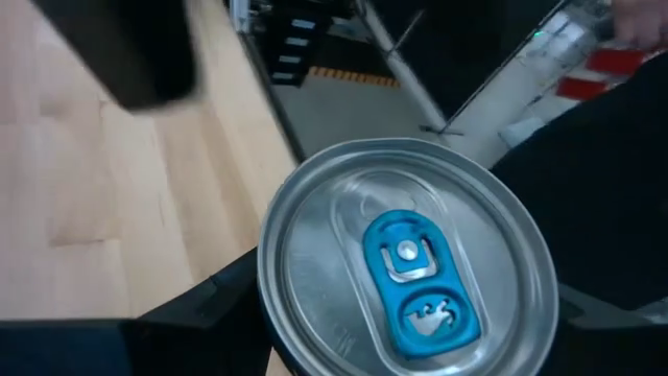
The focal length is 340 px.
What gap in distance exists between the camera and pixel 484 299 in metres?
0.075

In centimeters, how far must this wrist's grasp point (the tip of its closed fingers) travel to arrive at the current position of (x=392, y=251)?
3.5

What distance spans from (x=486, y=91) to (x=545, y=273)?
2.382 m

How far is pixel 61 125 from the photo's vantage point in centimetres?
30.6

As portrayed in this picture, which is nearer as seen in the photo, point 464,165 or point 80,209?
point 464,165

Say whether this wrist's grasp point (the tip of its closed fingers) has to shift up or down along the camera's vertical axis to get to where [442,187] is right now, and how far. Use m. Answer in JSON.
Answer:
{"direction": "up", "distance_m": 0.020}

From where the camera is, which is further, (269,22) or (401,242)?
(269,22)

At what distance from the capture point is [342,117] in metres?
1.997

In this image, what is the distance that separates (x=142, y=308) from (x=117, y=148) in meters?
0.157

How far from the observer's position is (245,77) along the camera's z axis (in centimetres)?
45.9

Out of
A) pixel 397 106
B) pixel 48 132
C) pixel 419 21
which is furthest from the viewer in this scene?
pixel 419 21

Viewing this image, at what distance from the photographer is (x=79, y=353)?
0.036 meters

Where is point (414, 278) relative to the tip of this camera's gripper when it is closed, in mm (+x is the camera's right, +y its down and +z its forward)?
(7, 0, -36)

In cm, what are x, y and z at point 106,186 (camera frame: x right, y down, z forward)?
(-20.1, -0.4, 29.3)

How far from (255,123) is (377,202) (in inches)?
14.38

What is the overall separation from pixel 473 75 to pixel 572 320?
2431 millimetres

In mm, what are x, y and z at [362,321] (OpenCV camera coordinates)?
(5, 27, 71)

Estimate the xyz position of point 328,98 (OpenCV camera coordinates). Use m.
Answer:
(-0.052, -0.560, 2.043)

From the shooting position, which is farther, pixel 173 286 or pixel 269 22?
pixel 269 22

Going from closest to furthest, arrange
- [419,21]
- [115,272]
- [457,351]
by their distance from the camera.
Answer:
1. [457,351]
2. [115,272]
3. [419,21]

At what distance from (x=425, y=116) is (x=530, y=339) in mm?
2533

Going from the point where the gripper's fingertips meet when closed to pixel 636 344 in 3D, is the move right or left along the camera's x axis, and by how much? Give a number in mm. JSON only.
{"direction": "right", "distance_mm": 32}

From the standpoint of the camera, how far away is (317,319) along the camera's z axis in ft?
0.231

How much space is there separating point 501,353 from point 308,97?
1.991 meters

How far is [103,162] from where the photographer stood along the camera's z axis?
30.4cm

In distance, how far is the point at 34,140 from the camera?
0.288 m

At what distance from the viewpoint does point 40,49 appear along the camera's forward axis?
0.341 meters
